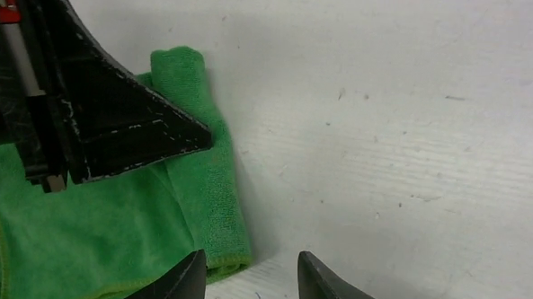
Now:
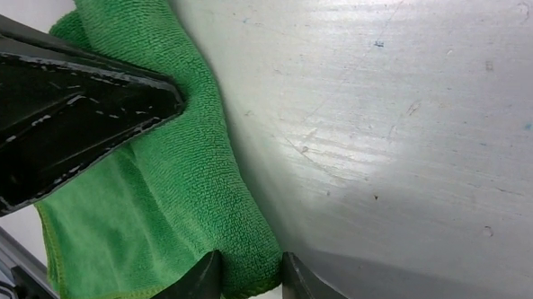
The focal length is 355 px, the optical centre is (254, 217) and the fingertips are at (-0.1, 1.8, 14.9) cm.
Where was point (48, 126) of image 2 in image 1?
[135, 132]
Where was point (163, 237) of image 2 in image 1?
[160, 236]
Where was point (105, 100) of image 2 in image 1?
[172, 126]
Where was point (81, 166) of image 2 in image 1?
[143, 163]
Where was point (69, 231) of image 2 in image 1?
[26, 245]
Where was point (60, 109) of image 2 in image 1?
[147, 123]
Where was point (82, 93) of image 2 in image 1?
[162, 119]
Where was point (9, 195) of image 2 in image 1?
[92, 169]
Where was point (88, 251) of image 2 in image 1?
[48, 263]
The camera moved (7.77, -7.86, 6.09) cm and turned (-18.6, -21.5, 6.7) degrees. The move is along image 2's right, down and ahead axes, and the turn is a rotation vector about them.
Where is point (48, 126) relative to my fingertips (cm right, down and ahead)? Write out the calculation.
Match in image 1: (135, 132)
Lens distortion: small
Corrected for the turn = (135, 132) rotated by (18.6, 21.5, -6.7) degrees = (250, 12)
Parallax in x = 250 - 48 = 202 px
Pixels from centre = 250 - 254 = -4 px
Depth = (focal length * move right - pixels from centre * move ahead) / parallax = (355 * 7.77 - (-4) * 6.09) / 202 = (2758.35 - (-24.36)) / 202 = 2782.71 / 202 = 13.8 cm
Right of the camera = (x - centre x) * depth / focal length = (48 - 254) * 13.8 / 355 = -8.0 cm
Down from the camera = (y - centre y) * depth / focal length = (126 - 217) * 13.8 / 355 = -3.5 cm
Offset = (right, down, depth) - fingertips = (-8.0, -3.5, 13.8) - (-0.1, 1.8, 14.9) = (-7.9, -5.3, -1.1) cm
Between the fingers? no
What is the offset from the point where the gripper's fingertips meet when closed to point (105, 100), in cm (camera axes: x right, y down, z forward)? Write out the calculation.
Match in image 1: (172, 126)
Lens distortion: small
Corrected for the turn = (172, 126) rotated by (18.6, 21.5, -6.7) degrees = (287, -6)
Parallax in x = 287 - 105 = 182 px
Pixels from centre = 287 - 254 = 33 px
Depth = (focal length * move right - pixels from centre * move ahead) / parallax = (355 * 7.77 - 33 * 6.09) / 182 = (2758.35 - 200.97) / 182 = 2557.38 / 182 = 14.1 cm
Right of the camera = (x - centre x) * depth / focal length = (105 - 254) * 14.1 / 355 = -5.9 cm
Down from the camera = (y - centre y) * depth / focal length = (100 - 217) * 14.1 / 355 = -4.6 cm
Offset = (right, down, depth) - fingertips = (-5.9, -4.6, 14.1) - (-0.1, 1.8, 14.9) = (-5.8, -6.4, -0.8) cm
Between the fingers? no
